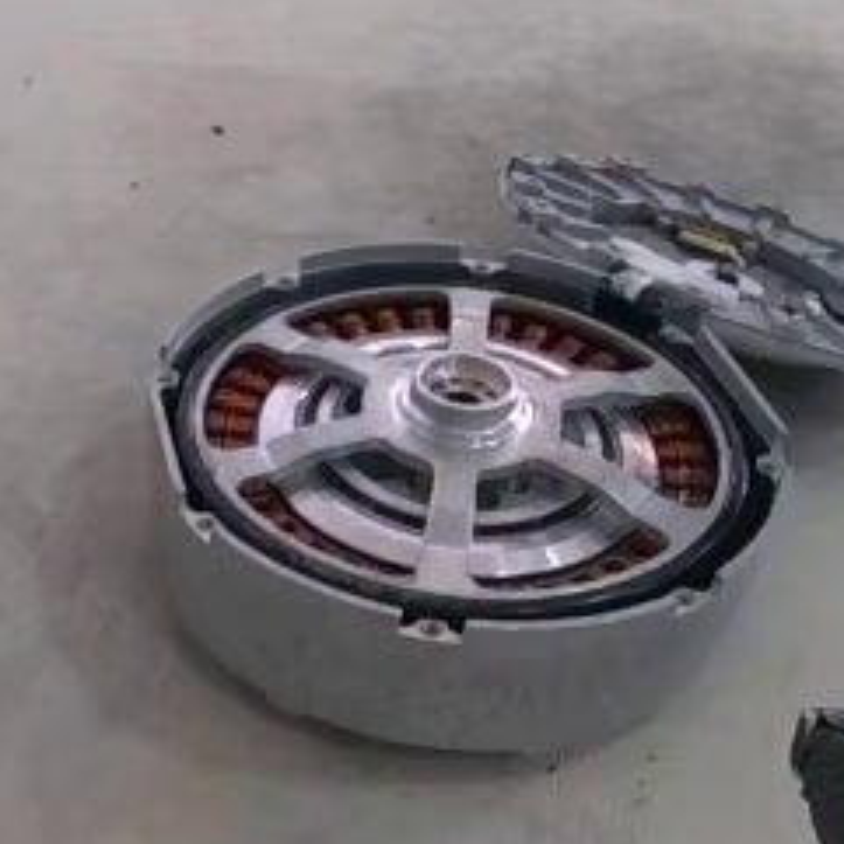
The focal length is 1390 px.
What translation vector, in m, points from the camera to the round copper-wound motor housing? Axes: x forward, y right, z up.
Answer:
(0.195, 0.036, 0.020)
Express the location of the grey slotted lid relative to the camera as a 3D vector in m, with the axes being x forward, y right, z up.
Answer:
(0.247, 0.101, 0.059)
